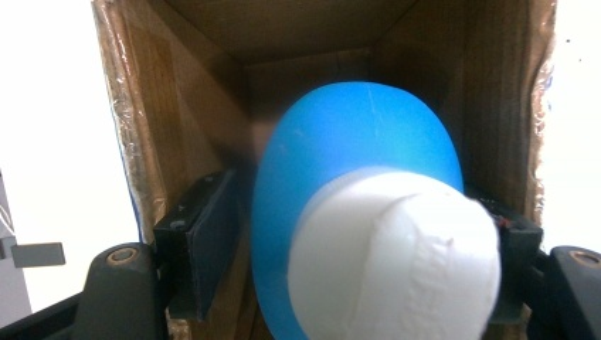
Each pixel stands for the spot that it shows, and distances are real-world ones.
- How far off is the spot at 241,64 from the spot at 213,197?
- ~15.4 cm.
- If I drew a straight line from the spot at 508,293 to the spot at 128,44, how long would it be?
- ~10.7 cm.
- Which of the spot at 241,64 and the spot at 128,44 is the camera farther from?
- The spot at 241,64.
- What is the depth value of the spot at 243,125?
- ~20.3 cm.
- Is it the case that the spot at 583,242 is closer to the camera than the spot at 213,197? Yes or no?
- No.
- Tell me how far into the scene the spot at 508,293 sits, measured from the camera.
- ~6.8 cm.
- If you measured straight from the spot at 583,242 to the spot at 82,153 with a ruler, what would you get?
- ~40.5 cm.
